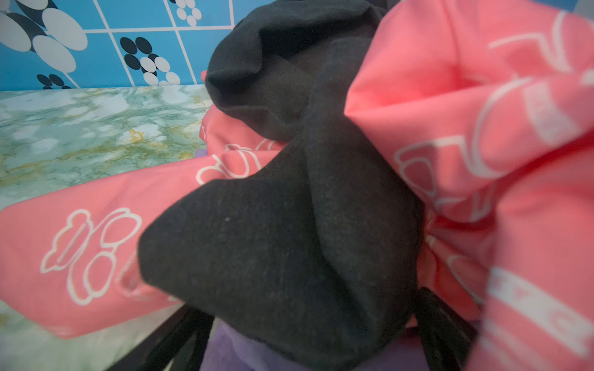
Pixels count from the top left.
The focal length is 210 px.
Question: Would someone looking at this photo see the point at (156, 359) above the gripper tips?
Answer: No.

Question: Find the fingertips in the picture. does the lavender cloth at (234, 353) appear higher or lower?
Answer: The lavender cloth at (234, 353) is lower in the picture.

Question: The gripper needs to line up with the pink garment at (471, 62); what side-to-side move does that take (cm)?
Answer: 4.8cm right, approximately.

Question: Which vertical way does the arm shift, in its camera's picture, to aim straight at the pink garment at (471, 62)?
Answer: Up, toward the pink garment at (471, 62).

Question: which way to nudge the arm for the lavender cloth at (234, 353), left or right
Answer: Left, as far as I can tell.

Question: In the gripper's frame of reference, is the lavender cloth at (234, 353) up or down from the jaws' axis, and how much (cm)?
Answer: The lavender cloth at (234, 353) is 5.5cm down.

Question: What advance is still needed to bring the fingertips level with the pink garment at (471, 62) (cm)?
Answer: Approximately 0.7cm.

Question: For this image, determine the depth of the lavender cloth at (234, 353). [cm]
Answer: I'd say 12.3cm.

